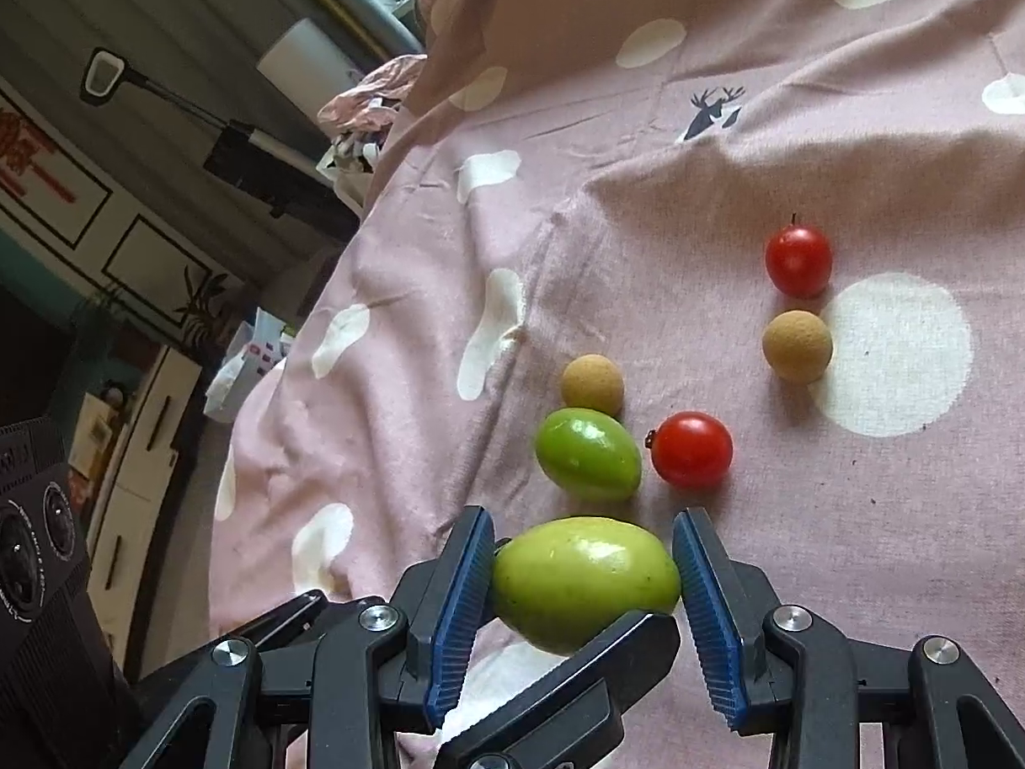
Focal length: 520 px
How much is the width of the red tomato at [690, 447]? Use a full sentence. A gripper closing on the red tomato at [690, 447] needs an opening of about 1.1 inches.
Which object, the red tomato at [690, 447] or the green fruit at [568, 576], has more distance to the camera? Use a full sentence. Of the red tomato at [690, 447] and the green fruit at [568, 576], the more remote from the camera is the red tomato.
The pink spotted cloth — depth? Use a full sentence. Relative to the camera, the pink spotted cloth sits at a depth of 5.4 inches.
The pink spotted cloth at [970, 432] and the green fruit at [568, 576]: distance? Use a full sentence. Between the pink spotted cloth at [970, 432] and the green fruit at [568, 576], the distance is 5.4 inches.
